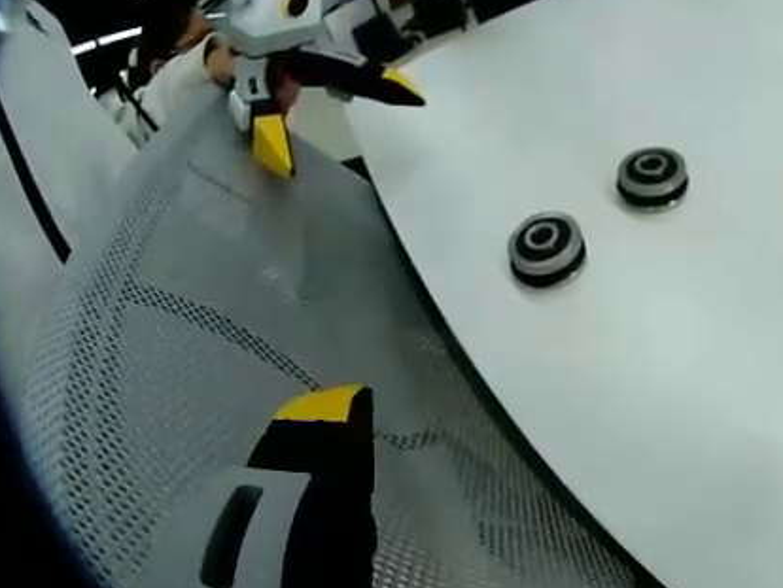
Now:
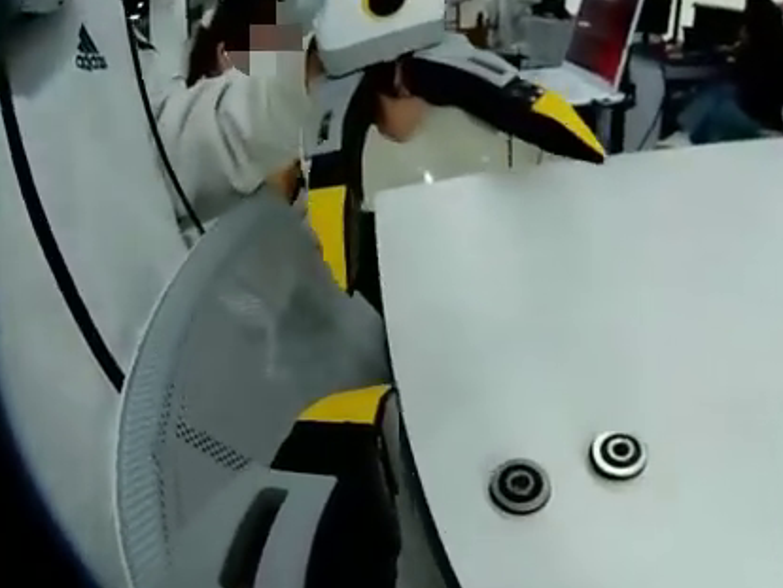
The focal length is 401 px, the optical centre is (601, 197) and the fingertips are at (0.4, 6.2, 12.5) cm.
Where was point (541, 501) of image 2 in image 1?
[572, 255]
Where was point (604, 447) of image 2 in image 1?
[631, 167]
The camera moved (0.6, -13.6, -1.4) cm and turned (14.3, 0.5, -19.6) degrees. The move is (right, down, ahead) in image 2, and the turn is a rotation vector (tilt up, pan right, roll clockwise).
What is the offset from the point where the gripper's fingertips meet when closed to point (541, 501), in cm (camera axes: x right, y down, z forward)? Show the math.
In image 1: (572, 255)
Lens distortion: too large to triangulate
Depth ≈ 21.3 cm
Right of the camera ≈ -4.0 cm
Down from the camera ≈ 20.7 cm
Offset = (right, down, depth) - fingertips = (-4.0, 20.7, 21.3) - (0.4, 6.2, 12.5) = (-4.4, 14.5, 8.8) cm
Would closing now pinch that exact spot? no
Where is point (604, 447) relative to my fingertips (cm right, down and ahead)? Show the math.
In image 1: (631, 167)
Lens distortion: too large to triangulate
Depth ≈ 25.6 cm
Right of the camera ≈ 0.2 cm
Down from the camera ≈ 18.5 cm
Offset = (right, down, depth) - fingertips = (0.2, 18.5, 25.6) - (0.4, 6.2, 12.5) = (-0.2, 12.3, 13.1) cm
Would closing now pinch that exact spot? no
